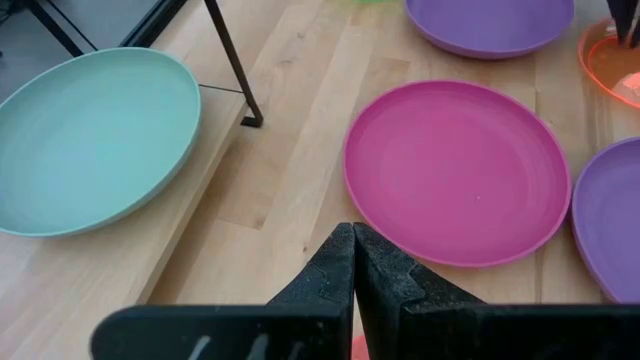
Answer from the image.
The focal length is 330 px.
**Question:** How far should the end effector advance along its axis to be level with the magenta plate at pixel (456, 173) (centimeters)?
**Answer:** 19.3 cm

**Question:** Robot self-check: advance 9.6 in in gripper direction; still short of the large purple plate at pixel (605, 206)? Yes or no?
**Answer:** no

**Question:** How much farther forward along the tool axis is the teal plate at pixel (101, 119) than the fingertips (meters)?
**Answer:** 0.210 m

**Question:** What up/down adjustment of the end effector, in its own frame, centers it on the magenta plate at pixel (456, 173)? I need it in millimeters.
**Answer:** down: 40 mm

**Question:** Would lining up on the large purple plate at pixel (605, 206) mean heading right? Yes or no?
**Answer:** yes

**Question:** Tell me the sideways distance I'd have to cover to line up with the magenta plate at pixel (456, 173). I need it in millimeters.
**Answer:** right: 115 mm

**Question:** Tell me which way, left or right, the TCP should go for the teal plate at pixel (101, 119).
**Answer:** left

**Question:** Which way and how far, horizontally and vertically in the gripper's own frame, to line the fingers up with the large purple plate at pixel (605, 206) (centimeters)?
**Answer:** right: 23.2 cm, down: 5.7 cm

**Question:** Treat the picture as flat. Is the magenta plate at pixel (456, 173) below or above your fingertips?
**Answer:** above

